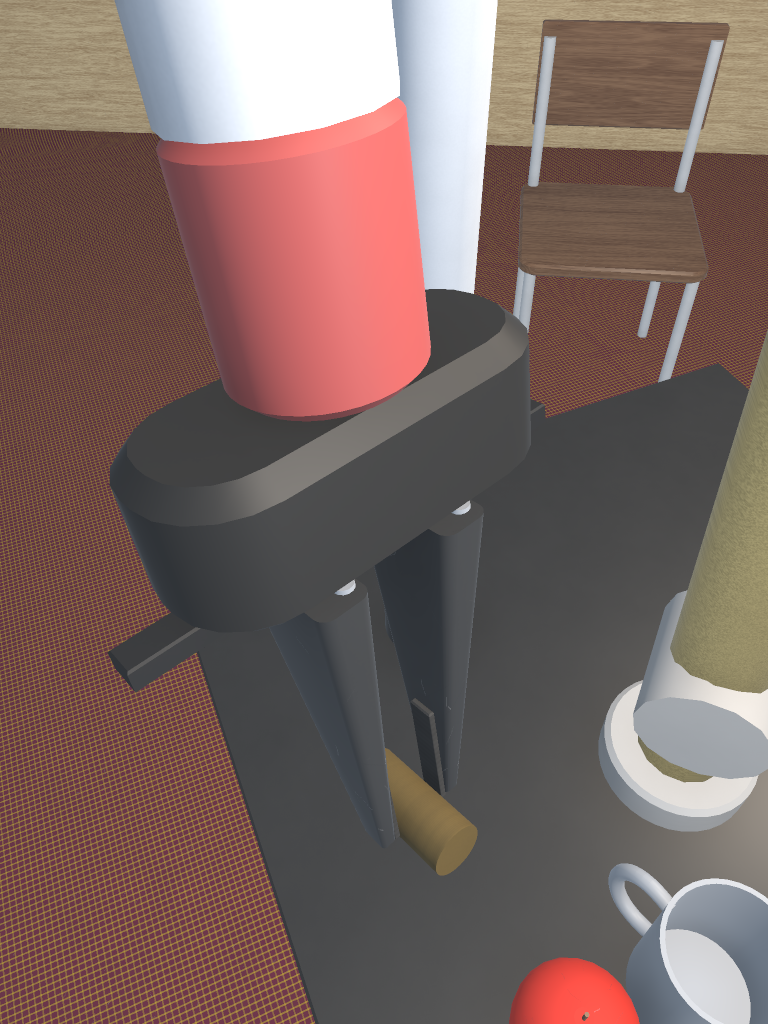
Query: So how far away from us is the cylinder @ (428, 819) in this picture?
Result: 24.9 centimetres
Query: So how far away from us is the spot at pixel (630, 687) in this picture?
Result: 63.6 centimetres
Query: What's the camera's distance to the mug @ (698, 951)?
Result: 53.8 centimetres
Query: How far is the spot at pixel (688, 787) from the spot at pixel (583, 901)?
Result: 10.8 centimetres
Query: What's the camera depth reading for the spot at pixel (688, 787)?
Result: 58.0 centimetres
